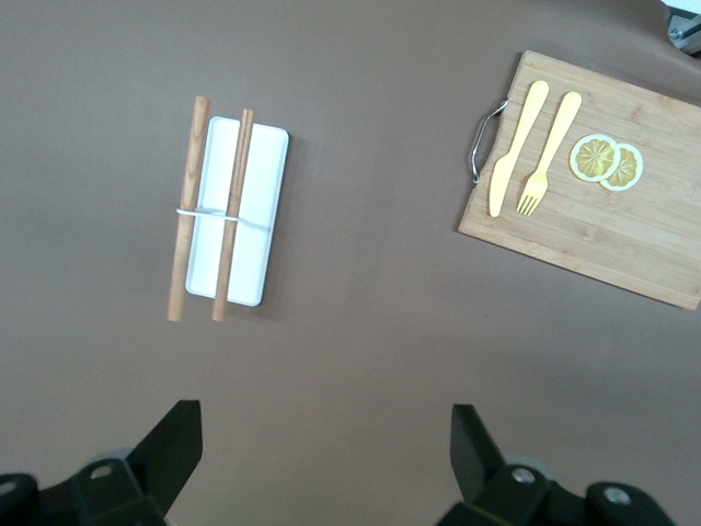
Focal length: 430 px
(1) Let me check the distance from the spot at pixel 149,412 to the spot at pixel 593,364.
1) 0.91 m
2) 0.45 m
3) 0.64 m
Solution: 3)
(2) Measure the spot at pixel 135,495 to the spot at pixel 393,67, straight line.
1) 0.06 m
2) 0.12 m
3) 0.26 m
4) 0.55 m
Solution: 4)
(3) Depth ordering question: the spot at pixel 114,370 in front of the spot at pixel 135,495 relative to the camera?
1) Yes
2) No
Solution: 2)
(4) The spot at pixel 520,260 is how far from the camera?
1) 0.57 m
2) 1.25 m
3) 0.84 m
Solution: 1)
